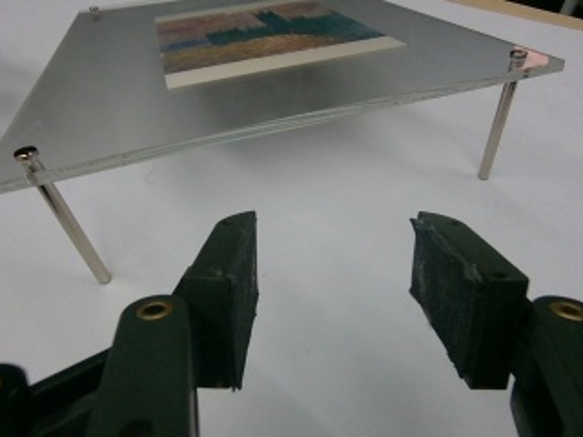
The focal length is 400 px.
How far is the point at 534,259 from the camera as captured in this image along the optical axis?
19.0 centimetres

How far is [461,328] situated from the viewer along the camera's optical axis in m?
0.076

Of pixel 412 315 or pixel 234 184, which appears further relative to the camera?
pixel 234 184

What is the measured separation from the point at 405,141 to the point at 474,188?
54mm

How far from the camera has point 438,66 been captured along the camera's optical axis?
186 millimetres

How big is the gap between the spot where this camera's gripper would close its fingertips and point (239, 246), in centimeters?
3.7

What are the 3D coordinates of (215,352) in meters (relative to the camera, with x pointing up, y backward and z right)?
(-0.025, -0.075, -0.014)

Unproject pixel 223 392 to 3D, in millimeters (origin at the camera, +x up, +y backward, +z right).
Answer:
(-68, -155, -27)

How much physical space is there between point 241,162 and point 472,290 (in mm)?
189

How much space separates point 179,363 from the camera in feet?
0.187

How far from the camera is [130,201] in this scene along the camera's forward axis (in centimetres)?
22.5

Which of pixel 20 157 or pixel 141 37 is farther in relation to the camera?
pixel 141 37

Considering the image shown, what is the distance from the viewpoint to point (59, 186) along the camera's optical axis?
0.234 meters

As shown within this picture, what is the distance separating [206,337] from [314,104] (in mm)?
116

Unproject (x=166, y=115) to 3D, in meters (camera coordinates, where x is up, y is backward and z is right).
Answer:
(0.044, -0.169, -0.053)

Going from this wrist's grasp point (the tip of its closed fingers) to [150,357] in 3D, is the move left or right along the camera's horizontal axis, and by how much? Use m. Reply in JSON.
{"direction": "left", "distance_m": 0.032}

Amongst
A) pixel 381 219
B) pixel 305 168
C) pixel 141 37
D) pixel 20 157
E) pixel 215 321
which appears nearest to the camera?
pixel 215 321

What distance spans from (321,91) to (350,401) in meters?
0.128

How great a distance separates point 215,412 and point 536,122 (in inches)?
10.39

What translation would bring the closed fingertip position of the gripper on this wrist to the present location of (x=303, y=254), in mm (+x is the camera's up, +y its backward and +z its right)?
(-11, -85, -6)

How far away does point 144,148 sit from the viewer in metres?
0.149

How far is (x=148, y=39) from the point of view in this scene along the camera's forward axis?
0.881ft

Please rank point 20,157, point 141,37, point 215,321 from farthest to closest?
point 141,37
point 20,157
point 215,321

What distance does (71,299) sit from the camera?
7.24 inches

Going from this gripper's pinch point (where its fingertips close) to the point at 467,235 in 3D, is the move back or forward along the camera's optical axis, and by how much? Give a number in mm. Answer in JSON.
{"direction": "back", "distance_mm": 27}
